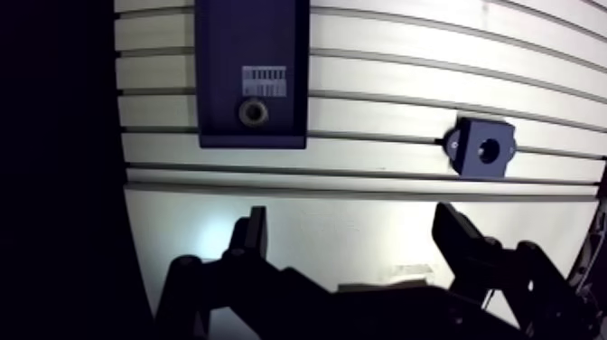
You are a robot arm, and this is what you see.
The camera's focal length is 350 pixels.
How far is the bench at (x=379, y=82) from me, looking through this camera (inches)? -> 15.6 in
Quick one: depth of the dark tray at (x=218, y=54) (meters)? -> 0.377 m
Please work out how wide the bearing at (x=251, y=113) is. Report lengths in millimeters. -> 33 mm
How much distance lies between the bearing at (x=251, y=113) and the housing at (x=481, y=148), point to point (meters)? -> 0.311 m
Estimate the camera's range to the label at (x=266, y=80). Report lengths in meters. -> 0.390 m
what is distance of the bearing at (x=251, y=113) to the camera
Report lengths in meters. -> 0.400 m
